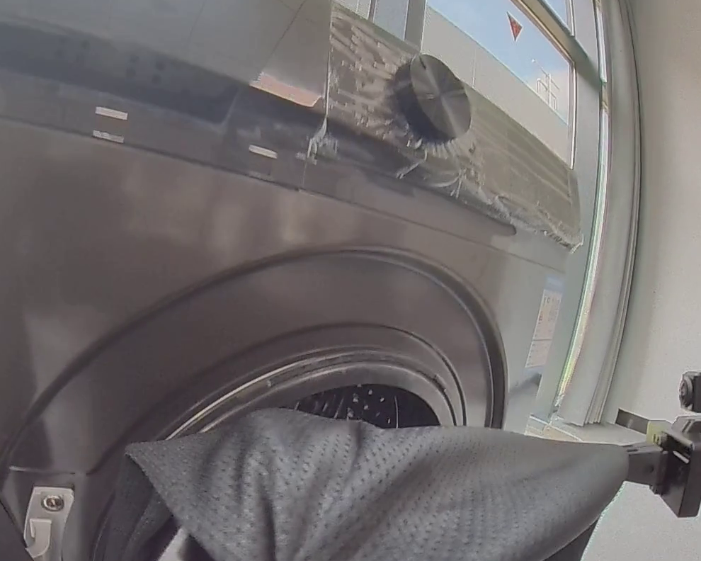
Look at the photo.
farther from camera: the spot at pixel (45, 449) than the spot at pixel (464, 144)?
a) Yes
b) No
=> b) No
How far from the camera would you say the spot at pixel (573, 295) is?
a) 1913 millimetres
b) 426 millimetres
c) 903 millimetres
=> a) 1913 millimetres
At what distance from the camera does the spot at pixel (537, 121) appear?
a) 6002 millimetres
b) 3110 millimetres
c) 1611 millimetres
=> c) 1611 millimetres
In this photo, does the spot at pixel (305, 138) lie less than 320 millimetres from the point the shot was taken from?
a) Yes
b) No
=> a) Yes
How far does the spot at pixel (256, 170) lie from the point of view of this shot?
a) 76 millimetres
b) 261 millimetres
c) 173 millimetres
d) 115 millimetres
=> c) 173 millimetres
